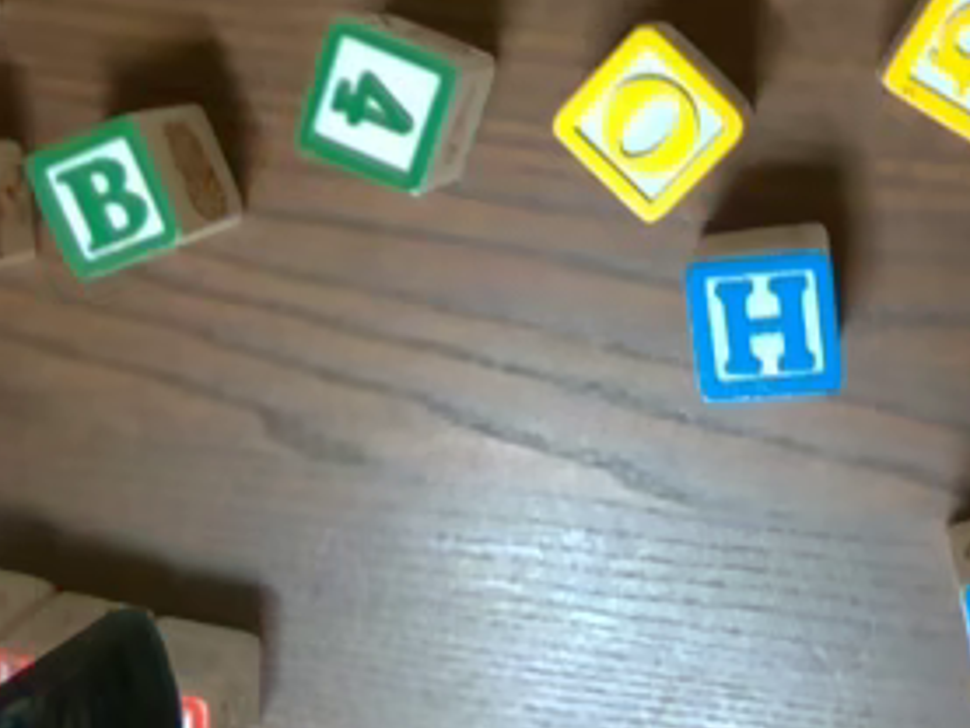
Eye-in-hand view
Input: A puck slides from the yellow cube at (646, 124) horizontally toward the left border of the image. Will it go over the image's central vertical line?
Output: yes
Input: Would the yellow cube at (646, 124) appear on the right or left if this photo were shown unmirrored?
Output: right
